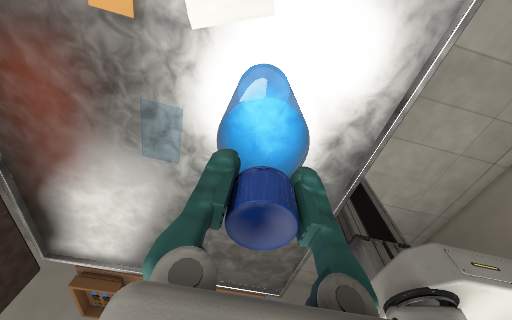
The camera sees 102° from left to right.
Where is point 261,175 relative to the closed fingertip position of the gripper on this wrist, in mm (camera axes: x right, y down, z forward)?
(-2, -1, -22)

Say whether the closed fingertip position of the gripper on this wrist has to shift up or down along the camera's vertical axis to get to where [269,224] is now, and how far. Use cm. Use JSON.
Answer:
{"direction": "down", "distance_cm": 2.0}

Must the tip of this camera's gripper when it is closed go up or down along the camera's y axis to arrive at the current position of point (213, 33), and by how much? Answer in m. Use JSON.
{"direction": "up", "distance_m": 0.285}

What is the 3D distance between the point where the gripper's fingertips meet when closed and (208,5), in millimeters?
453

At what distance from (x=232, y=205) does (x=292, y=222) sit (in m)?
0.027

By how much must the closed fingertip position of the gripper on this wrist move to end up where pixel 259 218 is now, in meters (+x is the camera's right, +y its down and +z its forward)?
(-0.003, 0.017, -0.032)

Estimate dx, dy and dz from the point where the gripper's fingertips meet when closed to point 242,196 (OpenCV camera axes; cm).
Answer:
(-1.1, 0.7, -3.1)

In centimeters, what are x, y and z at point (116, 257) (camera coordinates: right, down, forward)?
(-62.1, 43.4, 93.5)

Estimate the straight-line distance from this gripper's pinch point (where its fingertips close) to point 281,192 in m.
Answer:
0.031

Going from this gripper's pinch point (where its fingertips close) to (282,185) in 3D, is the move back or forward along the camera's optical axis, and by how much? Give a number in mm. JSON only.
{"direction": "back", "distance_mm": 24}

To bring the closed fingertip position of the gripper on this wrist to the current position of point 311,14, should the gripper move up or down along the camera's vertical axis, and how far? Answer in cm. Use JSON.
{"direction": "up", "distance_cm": 31.0}

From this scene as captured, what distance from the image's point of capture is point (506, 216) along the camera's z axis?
5.097 feet

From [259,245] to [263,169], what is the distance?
0.121ft

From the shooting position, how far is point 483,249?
5.383 feet

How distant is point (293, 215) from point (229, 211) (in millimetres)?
28

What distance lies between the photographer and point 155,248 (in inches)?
2.55

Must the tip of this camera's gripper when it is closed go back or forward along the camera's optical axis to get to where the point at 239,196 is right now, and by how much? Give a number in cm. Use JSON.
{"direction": "back", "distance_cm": 2.9}

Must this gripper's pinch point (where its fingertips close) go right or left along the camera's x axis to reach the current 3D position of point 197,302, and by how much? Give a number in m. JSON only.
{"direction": "left", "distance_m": 0.016}

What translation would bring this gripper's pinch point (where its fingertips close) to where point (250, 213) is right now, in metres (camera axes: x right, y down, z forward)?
(-0.007, 0.014, -0.033)

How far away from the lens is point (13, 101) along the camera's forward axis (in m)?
0.556
